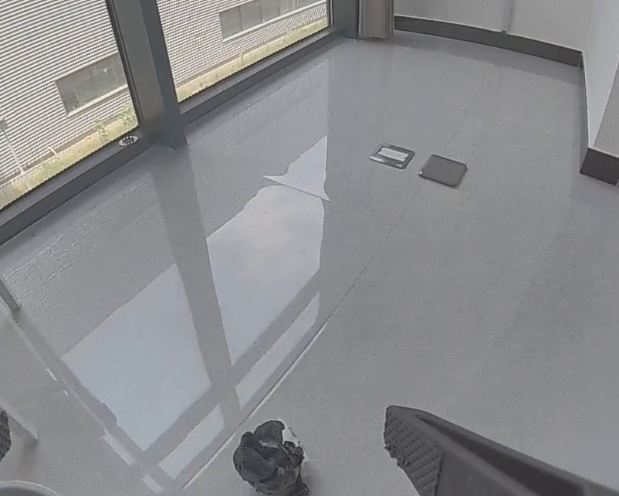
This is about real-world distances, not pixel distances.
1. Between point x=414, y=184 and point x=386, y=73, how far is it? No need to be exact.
91 centimetres
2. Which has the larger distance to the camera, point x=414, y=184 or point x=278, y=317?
point x=414, y=184
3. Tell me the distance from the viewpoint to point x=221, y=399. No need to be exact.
71 centimetres
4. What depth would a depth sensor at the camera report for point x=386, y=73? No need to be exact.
184 centimetres
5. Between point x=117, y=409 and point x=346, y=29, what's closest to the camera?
point x=117, y=409
